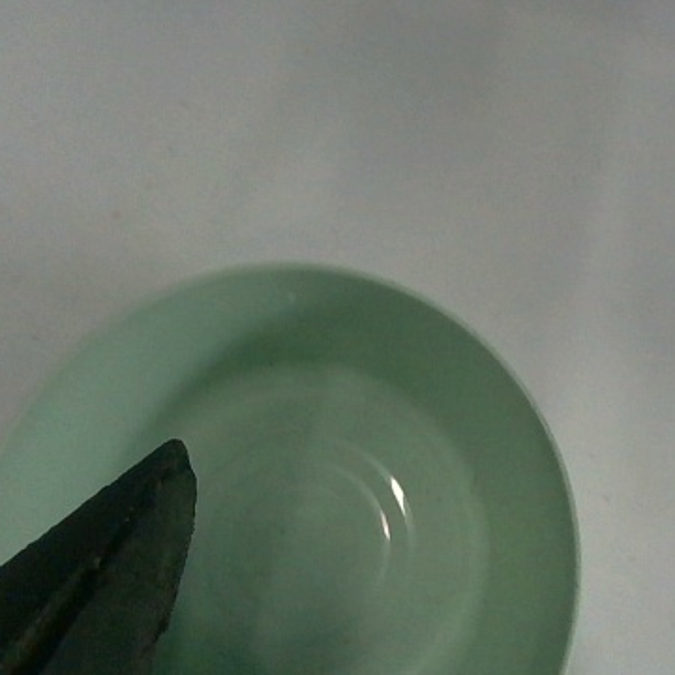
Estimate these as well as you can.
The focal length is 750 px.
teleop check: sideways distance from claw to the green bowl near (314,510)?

42 mm to the left

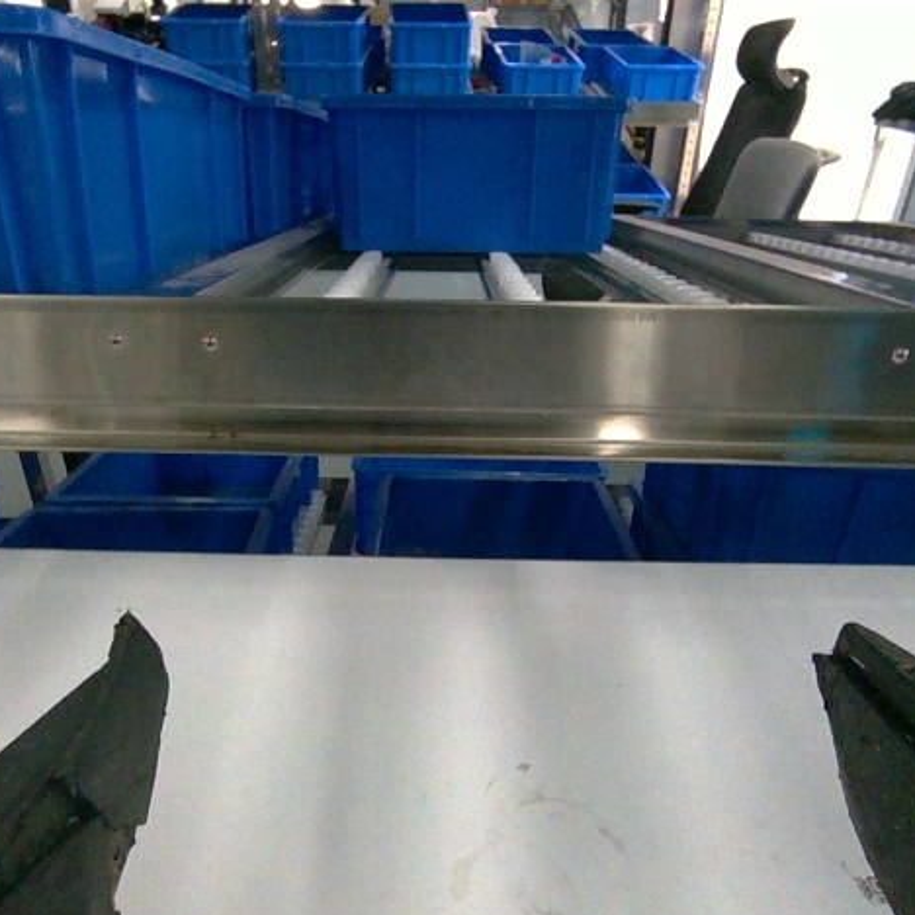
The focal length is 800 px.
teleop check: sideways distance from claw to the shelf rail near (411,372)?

17 mm to the left

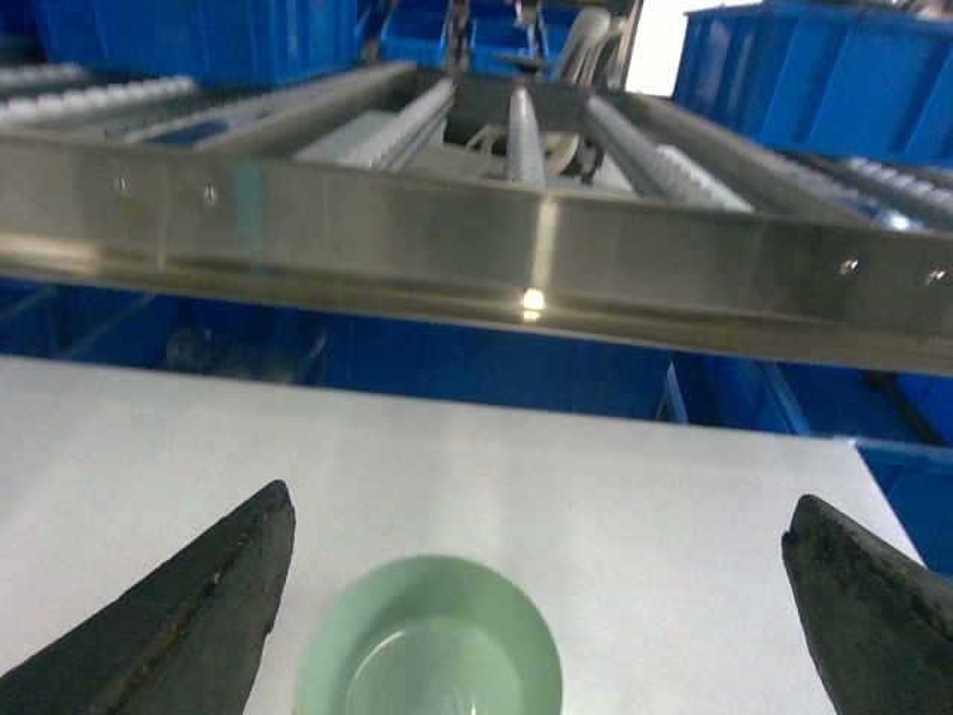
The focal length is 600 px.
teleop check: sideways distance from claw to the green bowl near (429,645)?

43 mm to the left

